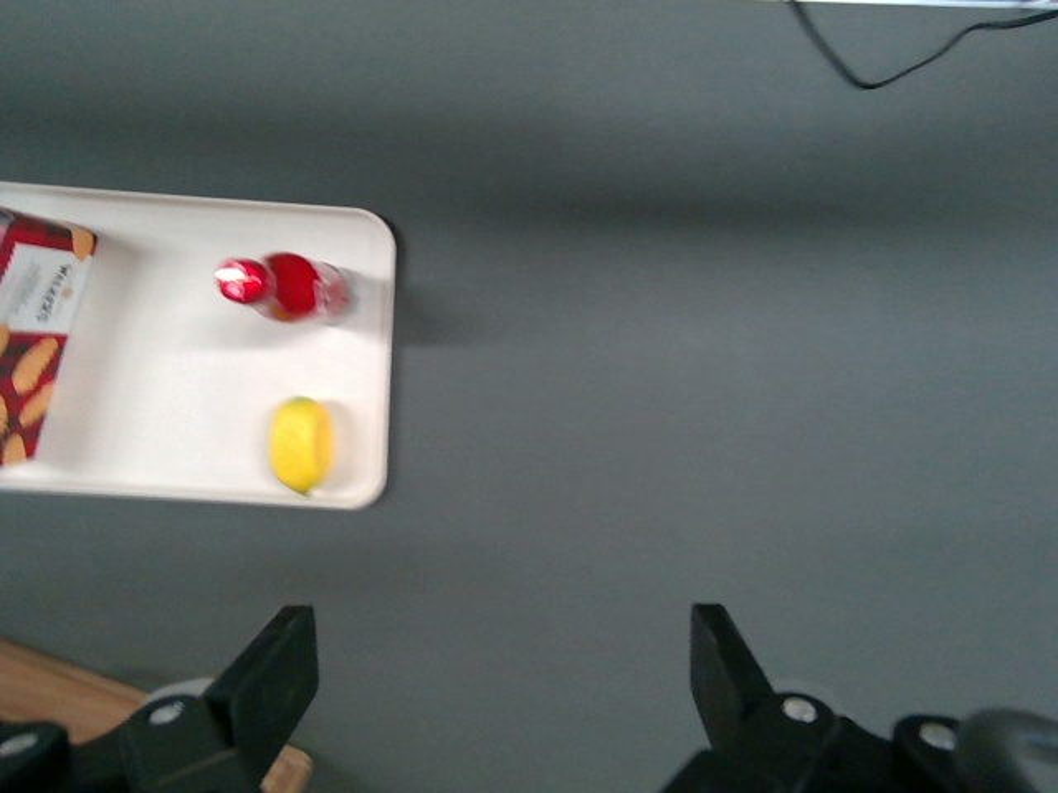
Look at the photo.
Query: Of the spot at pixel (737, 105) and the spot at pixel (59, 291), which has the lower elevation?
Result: spot at pixel (737, 105)
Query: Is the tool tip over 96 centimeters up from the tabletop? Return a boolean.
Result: false
